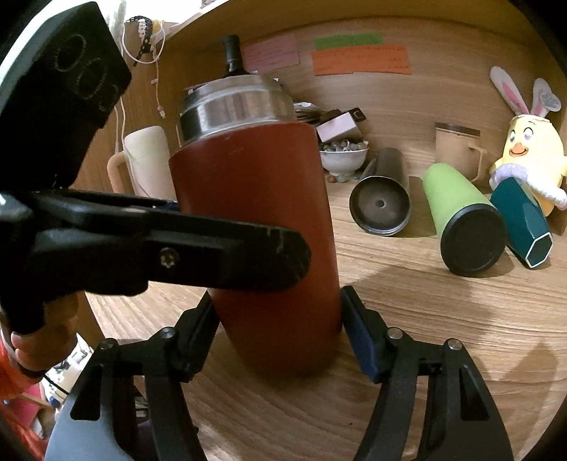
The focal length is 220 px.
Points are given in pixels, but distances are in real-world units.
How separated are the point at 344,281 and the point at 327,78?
430 millimetres

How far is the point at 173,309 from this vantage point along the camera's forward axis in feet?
0.50

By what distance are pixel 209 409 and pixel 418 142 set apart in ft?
1.62

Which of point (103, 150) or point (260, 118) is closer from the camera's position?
point (260, 118)

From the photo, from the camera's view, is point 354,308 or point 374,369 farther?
point 354,308

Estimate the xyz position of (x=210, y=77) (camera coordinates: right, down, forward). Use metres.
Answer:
(-0.178, -0.411, 0.439)

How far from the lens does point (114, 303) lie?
161 mm

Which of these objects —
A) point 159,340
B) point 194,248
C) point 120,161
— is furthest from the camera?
point 120,161

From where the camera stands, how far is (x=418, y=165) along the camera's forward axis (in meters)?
0.37

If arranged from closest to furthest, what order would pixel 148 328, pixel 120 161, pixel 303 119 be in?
pixel 148 328
pixel 120 161
pixel 303 119

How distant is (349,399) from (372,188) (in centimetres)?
18.0

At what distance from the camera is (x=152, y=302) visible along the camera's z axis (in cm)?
16.2

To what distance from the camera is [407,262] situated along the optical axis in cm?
16.7

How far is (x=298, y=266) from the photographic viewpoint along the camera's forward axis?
0.212 ft

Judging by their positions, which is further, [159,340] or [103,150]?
[103,150]

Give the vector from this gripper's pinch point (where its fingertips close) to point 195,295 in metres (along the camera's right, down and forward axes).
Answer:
(-0.070, 0.013, 0.038)

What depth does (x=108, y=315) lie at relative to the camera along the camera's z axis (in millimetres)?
147

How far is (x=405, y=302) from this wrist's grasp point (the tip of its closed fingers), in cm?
8.9

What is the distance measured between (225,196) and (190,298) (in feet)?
0.44

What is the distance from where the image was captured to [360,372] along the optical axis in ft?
0.32

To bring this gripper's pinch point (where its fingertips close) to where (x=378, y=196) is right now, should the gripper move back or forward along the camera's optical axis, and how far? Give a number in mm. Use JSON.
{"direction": "forward", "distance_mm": 70}

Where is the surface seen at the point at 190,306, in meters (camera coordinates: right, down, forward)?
(-0.070, 0.056, 0.156)

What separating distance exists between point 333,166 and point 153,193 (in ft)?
1.05

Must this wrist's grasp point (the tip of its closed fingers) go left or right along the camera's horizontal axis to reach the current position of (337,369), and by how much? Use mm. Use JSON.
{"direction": "right", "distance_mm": 31}

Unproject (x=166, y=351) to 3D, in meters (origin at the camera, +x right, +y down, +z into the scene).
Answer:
(-0.040, 0.041, 0.063)

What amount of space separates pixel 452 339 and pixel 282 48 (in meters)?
0.57

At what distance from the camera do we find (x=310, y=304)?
8.1cm
